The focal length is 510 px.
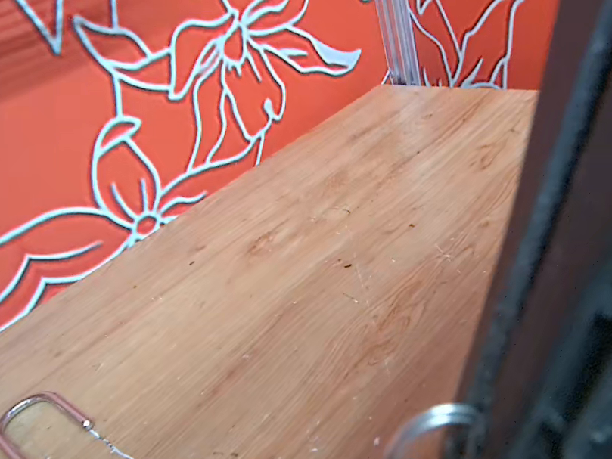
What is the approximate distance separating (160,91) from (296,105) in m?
0.193

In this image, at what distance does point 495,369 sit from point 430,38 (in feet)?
2.612

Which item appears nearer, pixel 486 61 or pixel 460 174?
pixel 460 174

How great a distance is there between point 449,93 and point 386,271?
36.5 centimetres

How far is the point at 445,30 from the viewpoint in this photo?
75.3cm

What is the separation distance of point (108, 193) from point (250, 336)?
28.3 centimetres

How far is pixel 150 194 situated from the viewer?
2.013ft

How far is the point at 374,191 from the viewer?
1.681 ft

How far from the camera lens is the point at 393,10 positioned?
787 mm

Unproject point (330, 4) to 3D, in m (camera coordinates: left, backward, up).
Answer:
(-0.040, -0.733, 0.292)

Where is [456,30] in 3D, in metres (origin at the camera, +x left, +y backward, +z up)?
(-0.223, -0.740, 0.268)

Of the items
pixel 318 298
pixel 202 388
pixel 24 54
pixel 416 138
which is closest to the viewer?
pixel 202 388

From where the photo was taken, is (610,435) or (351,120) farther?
(351,120)

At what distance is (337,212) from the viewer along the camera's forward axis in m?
0.500

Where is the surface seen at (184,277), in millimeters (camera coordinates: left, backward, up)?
(110, -487, -42)

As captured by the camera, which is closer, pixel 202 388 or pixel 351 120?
pixel 202 388

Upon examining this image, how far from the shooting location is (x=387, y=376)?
310mm

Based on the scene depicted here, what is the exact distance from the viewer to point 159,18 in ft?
1.928

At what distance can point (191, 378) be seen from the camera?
369 millimetres

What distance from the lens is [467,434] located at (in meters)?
0.060

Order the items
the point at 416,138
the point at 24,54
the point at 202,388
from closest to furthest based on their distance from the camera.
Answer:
the point at 202,388 → the point at 24,54 → the point at 416,138

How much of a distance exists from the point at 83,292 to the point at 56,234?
73mm

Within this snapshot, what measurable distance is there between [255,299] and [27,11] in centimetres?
33.1
